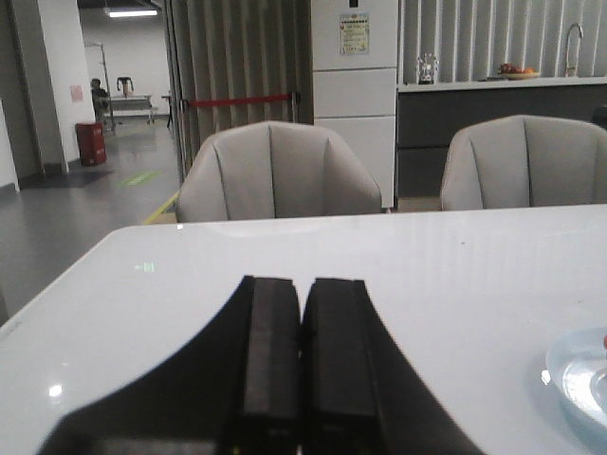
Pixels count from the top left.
quick check: the surface at <555, 183> or the surface at <433, 225> closer to cam?
the surface at <433, 225>
How much further from the lens than the surface at <491, 227> is the surface at <340, 181> (m)?
0.355 metres
Which has more distance from the camera: the surface at <300, 409> or the surface at <156, 335>?
the surface at <156, 335>
How far does the surface at <324, 392> lie from the point of view of this shot (m)?
0.075 metres
Estimate the true distance between the surface at <340, 181> and the surface at <433, 225>. Give it in m.
0.365 metres
Based on this photo, what's the distance between the surface at <300, 409> and the surface at <555, 183> (m)?
1.202 metres
